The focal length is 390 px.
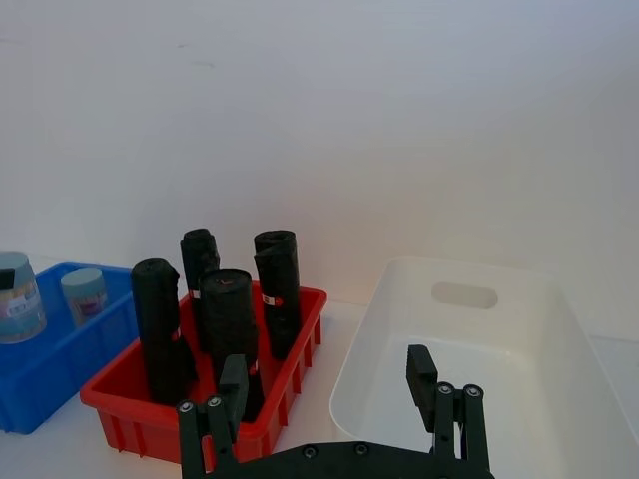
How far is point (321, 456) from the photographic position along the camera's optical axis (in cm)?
11.2

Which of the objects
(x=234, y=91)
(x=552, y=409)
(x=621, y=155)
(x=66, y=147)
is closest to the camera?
(x=552, y=409)

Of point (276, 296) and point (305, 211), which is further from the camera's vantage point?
point (305, 211)

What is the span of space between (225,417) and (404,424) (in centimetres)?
31.6

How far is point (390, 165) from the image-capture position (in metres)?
0.526

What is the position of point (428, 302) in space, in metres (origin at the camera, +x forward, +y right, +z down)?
(0.509, 0.144, 0.082)

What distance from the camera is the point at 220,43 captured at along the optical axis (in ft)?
1.740

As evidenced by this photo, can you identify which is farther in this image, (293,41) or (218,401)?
(293,41)

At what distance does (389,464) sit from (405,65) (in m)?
0.468

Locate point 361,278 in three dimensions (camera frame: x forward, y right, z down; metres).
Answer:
(0.605, 0.068, 0.060)

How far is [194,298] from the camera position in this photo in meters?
0.475

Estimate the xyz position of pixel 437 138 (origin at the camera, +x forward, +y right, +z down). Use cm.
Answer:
(49.7, 15.2, -12.9)

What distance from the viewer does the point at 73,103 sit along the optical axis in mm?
627

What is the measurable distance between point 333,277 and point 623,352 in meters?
0.396

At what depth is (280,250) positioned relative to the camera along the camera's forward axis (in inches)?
16.88

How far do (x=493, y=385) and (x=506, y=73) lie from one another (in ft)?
1.176

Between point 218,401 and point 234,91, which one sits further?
point 234,91

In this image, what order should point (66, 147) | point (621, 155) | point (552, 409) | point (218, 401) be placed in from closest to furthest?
point (218, 401) → point (552, 409) → point (621, 155) → point (66, 147)

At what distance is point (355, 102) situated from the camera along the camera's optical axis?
50.9 cm

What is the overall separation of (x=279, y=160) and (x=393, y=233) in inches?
7.69

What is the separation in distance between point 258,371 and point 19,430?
247 millimetres

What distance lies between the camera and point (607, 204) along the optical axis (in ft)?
1.543

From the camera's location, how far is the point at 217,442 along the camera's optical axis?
0.128 metres
